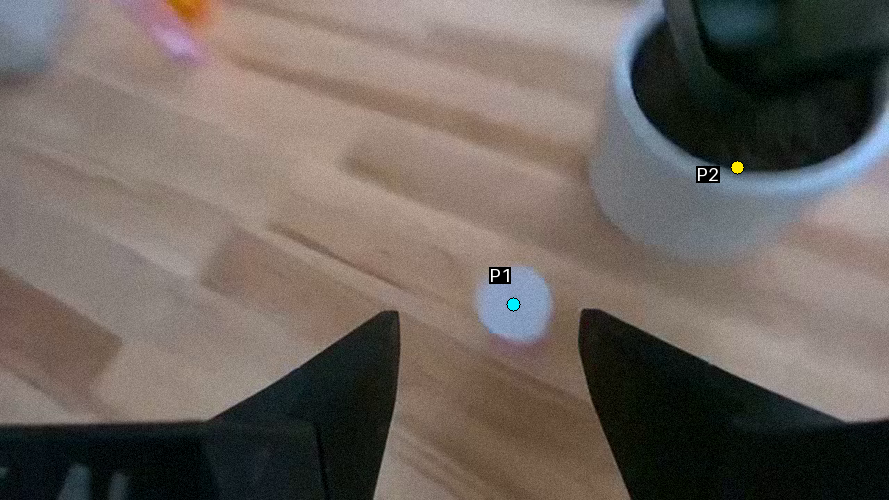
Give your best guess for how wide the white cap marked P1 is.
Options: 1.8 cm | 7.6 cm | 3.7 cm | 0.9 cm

3.7 cm

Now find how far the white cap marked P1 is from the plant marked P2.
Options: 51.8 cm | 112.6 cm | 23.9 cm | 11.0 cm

11.0 cm

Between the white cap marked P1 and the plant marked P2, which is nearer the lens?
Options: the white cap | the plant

the plant

